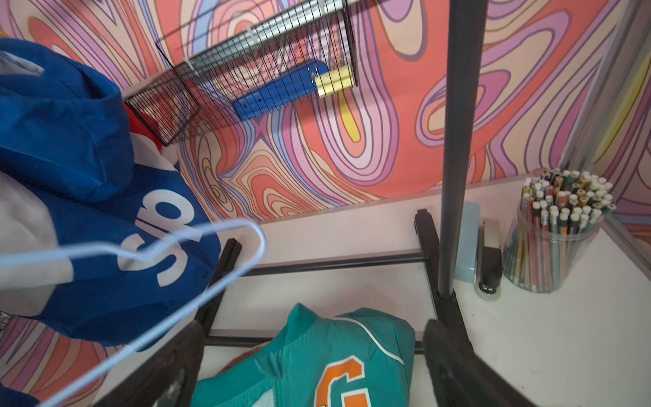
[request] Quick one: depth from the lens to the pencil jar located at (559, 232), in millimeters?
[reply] It's about 302 millimeters away.
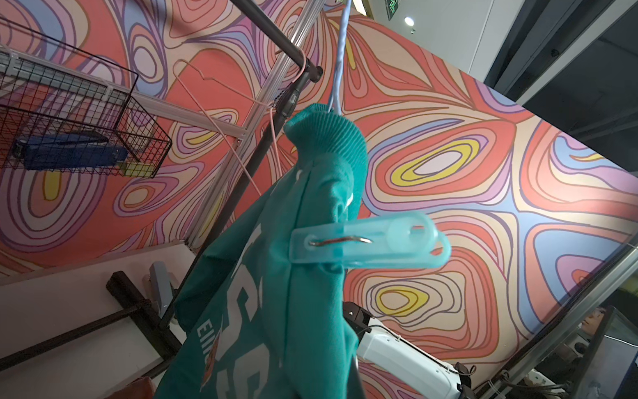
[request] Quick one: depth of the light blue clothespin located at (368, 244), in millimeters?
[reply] It's about 81 millimeters away.
